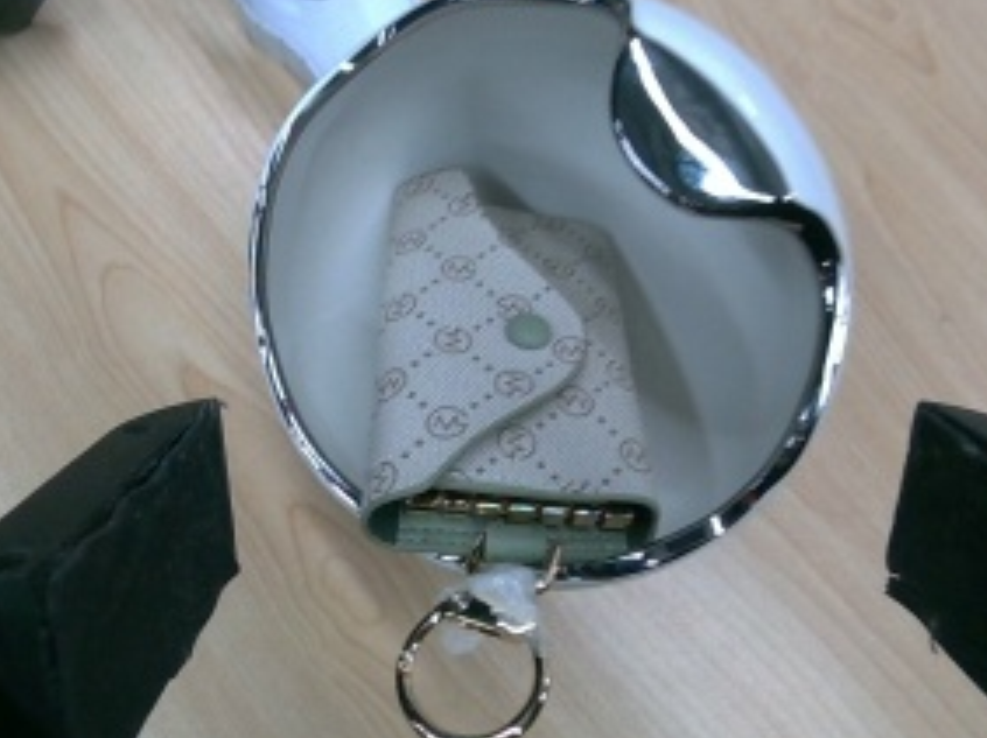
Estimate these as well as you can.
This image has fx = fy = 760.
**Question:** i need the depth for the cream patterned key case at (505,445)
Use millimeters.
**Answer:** 159 millimetres

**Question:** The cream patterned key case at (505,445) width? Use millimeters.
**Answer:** 59 millimetres

